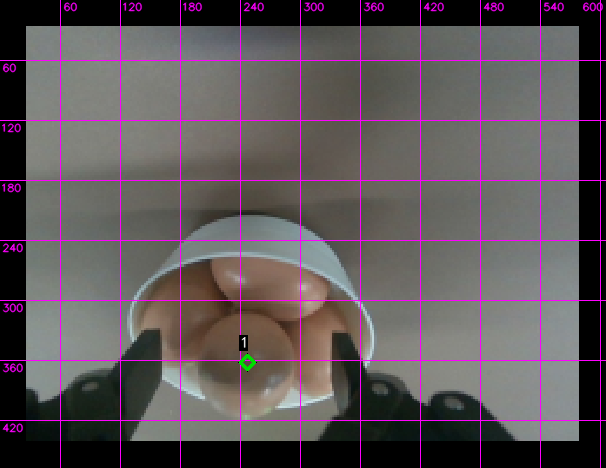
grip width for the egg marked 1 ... 39 mm
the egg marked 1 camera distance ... 146 mm
